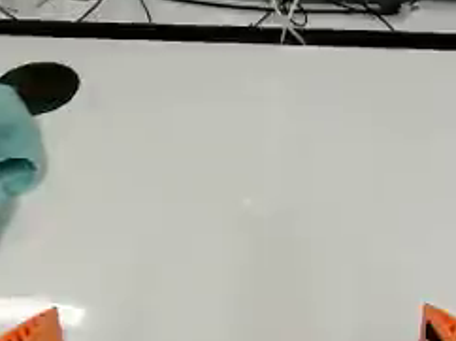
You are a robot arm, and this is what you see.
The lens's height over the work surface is 28.9 cm.
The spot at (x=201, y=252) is 0.0 cm above the work surface.
